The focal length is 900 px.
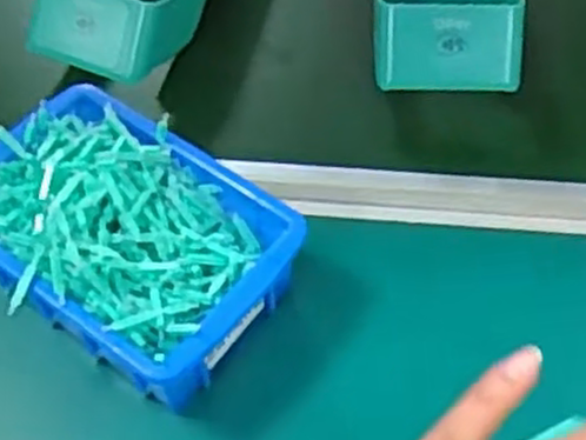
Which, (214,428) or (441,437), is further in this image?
(214,428)

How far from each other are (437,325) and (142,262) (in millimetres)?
137

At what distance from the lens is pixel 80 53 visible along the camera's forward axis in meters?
0.480

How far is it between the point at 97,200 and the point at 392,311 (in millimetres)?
142

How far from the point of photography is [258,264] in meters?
0.378

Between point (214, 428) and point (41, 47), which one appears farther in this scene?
point (41, 47)

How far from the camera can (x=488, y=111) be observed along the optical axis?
49.4cm

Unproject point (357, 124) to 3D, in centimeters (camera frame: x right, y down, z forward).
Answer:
(3.5, -5.3, 49.3)

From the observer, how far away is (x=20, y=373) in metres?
0.397

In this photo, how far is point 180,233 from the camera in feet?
1.281

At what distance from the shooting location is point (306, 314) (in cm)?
41.6

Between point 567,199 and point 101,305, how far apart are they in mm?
238

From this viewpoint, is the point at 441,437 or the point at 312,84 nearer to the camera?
the point at 441,437

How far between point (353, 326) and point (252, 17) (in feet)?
0.736

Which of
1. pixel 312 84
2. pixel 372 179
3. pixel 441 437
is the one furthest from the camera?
pixel 312 84

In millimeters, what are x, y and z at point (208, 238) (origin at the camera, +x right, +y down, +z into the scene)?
(-36, 8, 392)

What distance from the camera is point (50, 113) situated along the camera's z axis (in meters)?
0.418

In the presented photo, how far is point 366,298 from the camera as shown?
1.377 feet

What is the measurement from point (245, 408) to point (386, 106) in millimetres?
192

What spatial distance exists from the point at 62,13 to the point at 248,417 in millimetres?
234

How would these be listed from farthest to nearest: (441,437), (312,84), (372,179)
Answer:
(312,84) → (372,179) → (441,437)

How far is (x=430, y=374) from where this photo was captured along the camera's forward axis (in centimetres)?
40.4

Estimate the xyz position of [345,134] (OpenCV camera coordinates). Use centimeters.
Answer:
(2.8, -4.6, 48.9)
